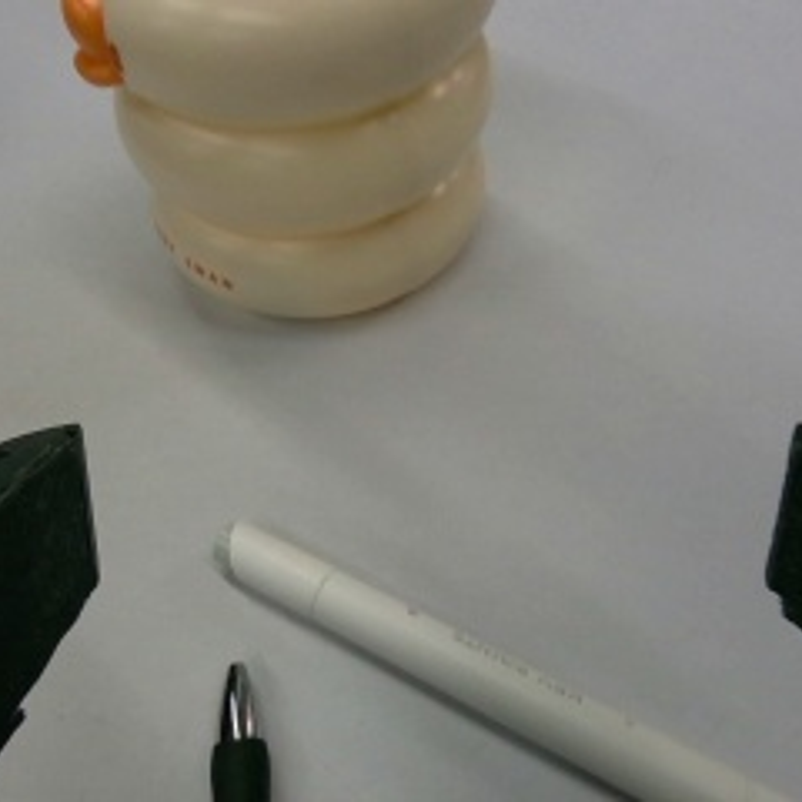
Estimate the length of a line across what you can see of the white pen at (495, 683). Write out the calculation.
Real size ≈ 1.3 cm
Edges: (479, 717), (508, 660)
Apparent size = √((508 - 479)² + (717 - 660)²) = 64 px
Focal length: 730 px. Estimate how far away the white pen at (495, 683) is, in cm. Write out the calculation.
Depth = focal length · real size / apparent size = 730 · 1.3 / 64 = 14.8 cm
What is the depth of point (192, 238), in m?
0.199
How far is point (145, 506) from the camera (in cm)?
18.6
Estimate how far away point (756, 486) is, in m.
0.178
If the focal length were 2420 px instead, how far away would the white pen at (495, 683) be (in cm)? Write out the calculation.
Depth = focal length · real size / apparent size = 2420 · 1.3 / 64 = 49.2 cm
